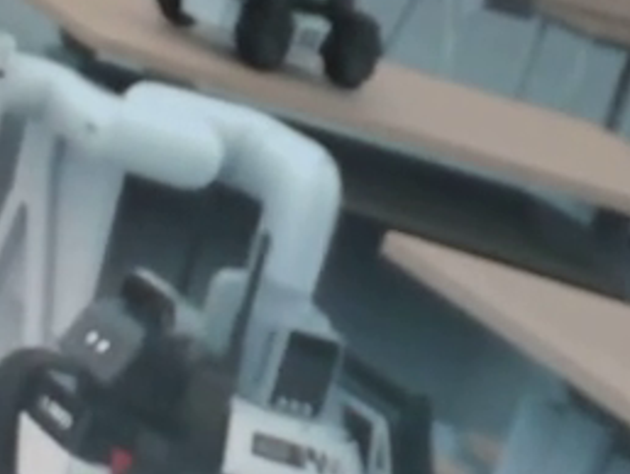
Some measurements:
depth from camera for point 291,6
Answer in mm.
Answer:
163 mm
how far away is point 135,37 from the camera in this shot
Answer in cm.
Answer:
17.2 cm
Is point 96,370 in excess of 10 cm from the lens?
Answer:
Yes
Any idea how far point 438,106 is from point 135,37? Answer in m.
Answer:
0.038 m
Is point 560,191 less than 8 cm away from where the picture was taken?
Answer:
No
